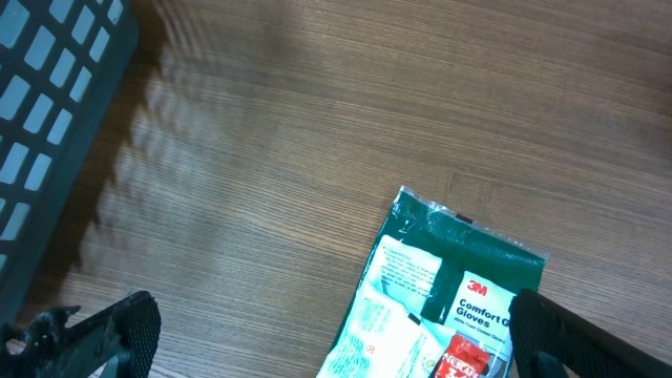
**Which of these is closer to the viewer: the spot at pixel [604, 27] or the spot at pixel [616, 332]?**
the spot at pixel [616, 332]

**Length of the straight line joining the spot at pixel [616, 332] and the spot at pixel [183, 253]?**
14.4 in

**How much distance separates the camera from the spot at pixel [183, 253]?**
11.1 in

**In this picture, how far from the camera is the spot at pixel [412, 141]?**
12.4 in

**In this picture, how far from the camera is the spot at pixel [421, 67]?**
13.1 in

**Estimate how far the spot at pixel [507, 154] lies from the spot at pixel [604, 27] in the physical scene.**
7.4 in

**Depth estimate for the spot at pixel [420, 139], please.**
12.4 in

